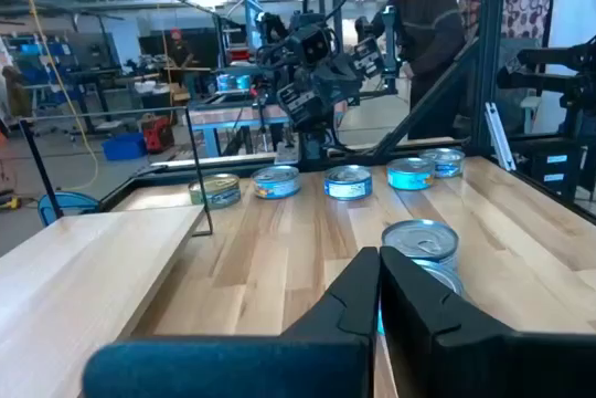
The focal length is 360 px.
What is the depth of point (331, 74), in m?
0.56
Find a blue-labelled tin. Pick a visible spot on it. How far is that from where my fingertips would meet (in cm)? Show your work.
Where the fingertips would meet: at (381, 265), depth ≈ 11.0 cm
Blue-labelled tin: at (348, 178), depth ≈ 61.7 cm
Forward = object depth - fingertip depth = 61.7 - 11.0 = 50.7 cm
Right of the fingertips ≈ -1.1 cm
Down from the fingertips ≈ -6.0 cm
Total distance = √(forward² + right² + down²) = √(50.7² + (-1.1)² + (-6.0)²) = 51.1 cm
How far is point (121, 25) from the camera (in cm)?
379.4
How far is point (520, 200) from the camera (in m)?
0.56
